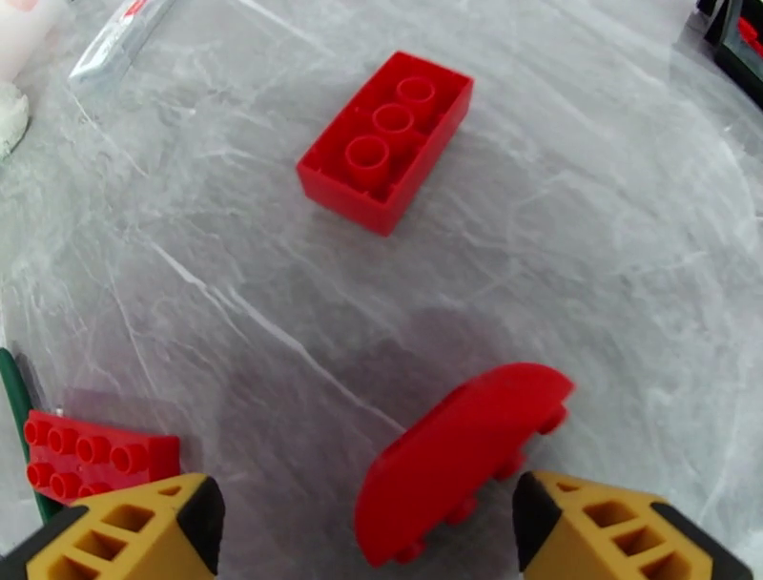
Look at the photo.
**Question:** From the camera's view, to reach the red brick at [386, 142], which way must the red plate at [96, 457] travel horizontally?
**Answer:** right

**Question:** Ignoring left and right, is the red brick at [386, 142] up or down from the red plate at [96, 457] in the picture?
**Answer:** up

